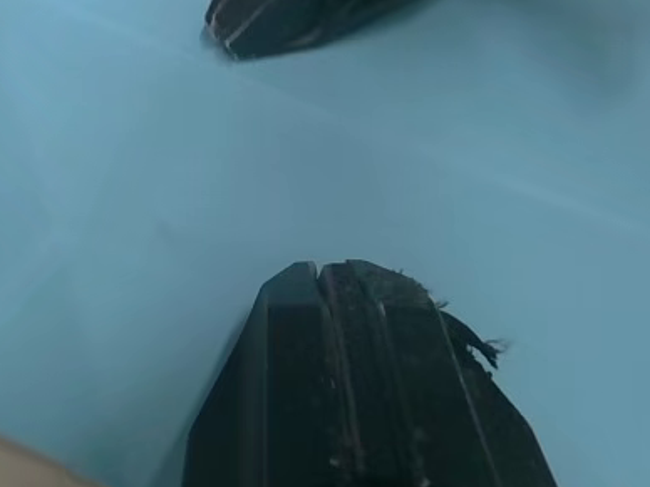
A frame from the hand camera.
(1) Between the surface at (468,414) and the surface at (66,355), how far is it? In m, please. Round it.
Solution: About 0.05 metres.
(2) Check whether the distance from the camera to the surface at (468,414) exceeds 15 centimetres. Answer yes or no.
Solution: No.
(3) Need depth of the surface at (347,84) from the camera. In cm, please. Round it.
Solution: About 12 centimetres.
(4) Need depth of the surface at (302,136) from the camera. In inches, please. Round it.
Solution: About 4 inches.
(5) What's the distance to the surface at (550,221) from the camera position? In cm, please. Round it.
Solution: About 11 centimetres.
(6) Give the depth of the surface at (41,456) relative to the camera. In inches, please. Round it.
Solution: About 3 inches.
